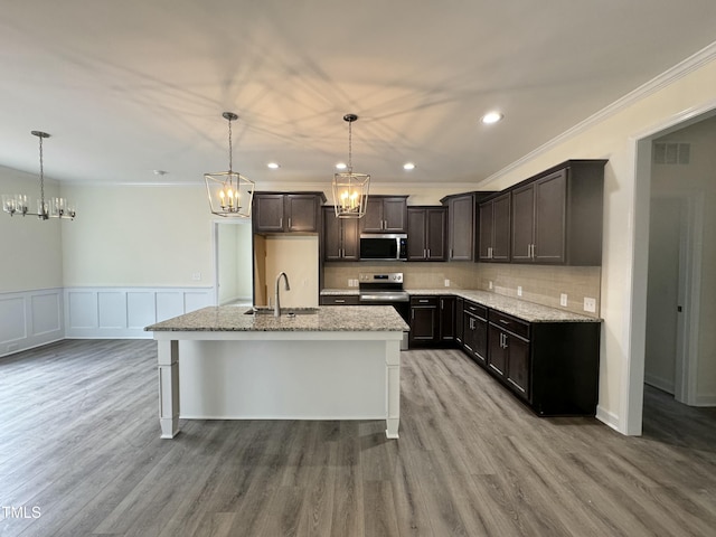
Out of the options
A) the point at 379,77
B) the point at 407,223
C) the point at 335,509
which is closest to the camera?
the point at 335,509

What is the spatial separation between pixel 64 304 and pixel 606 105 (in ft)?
26.9

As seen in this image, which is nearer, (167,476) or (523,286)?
(167,476)

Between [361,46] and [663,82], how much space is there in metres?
2.24

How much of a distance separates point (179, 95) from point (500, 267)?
4572 mm

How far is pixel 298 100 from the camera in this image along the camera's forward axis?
2555mm

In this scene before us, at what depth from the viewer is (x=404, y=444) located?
2.47 meters

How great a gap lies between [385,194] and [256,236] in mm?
2285

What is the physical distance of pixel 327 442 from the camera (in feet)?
8.20

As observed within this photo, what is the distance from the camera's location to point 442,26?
1740mm

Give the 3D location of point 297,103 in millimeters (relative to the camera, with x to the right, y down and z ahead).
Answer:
(-517, -1398, 2609)

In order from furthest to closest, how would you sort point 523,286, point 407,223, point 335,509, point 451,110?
point 407,223
point 523,286
point 451,110
point 335,509

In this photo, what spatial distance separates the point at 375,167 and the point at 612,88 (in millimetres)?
2703

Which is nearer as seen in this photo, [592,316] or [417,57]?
[417,57]

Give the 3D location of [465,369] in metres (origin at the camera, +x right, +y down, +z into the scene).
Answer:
(1.44, 1.35, 4.12)

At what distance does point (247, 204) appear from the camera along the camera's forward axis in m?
5.39

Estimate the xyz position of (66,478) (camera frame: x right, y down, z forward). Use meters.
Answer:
(-1.99, 1.43, 2.10)

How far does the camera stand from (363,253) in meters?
5.17

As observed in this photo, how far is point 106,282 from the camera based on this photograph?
555cm

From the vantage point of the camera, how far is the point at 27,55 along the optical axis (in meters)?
2.01

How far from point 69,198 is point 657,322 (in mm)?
8933

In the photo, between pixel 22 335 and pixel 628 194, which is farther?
pixel 22 335
